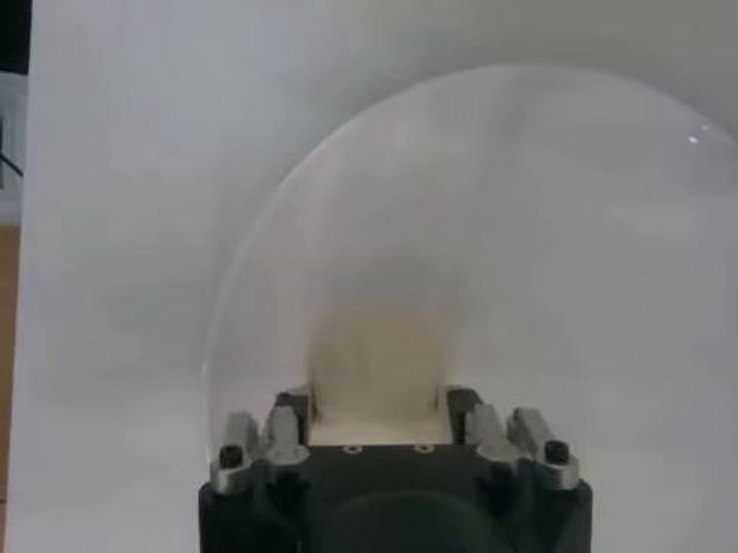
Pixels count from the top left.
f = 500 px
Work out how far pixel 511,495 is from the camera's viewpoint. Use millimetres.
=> 143
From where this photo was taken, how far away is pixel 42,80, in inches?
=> 9.2
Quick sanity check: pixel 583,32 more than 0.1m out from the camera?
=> yes
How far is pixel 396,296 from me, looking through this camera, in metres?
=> 0.244
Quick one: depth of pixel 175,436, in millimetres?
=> 241
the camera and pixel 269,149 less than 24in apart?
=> yes
